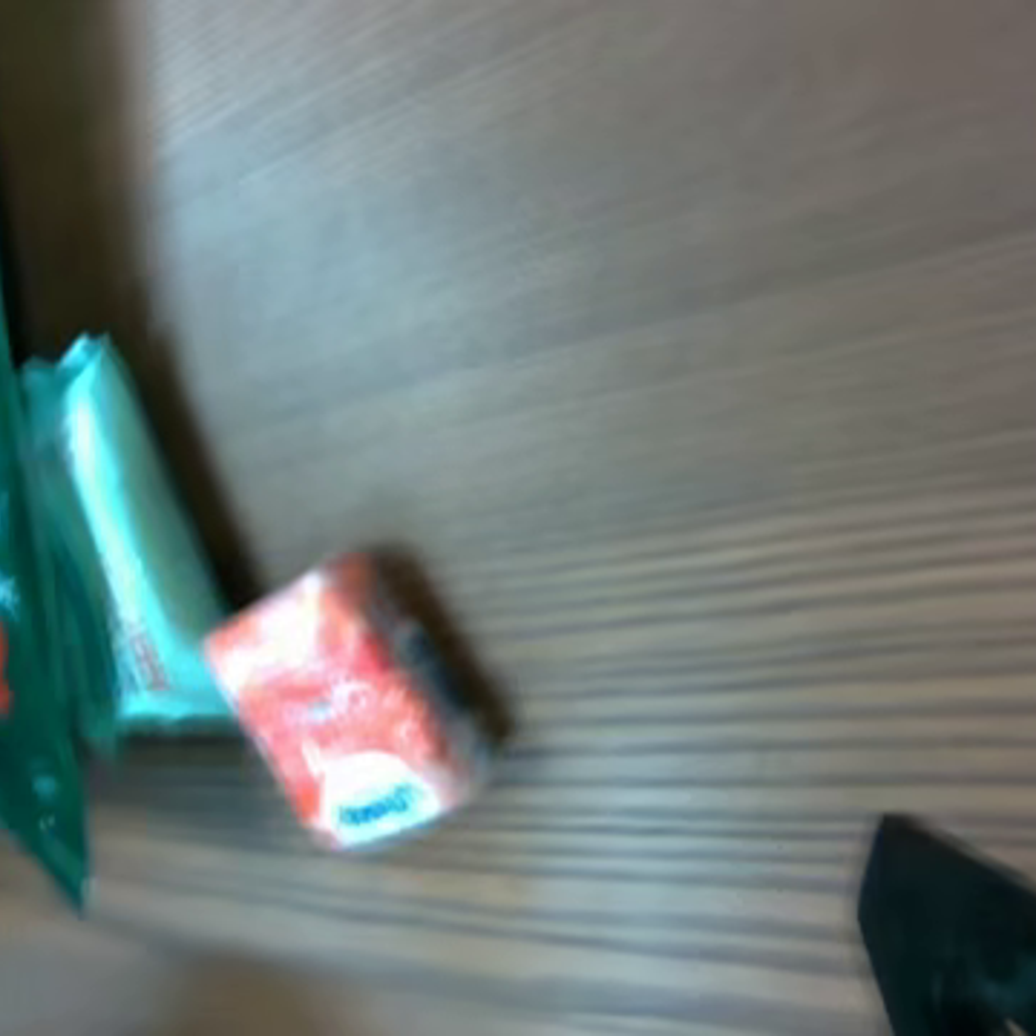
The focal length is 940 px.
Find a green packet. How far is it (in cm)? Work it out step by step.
Location: (113, 516)
Endpoints: (92, 340), (162, 731)
Apparent span = √((162 − 92)² + (731 − 340)²) = 397 px
Real span ≈ 11.8 cm
Depth = focal length × real span ÷ apparent span = 940 × 11.8 ÷ 397 = 27.9 cm
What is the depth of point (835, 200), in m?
0.18
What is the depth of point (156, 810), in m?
0.34
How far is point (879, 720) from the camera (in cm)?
20.8
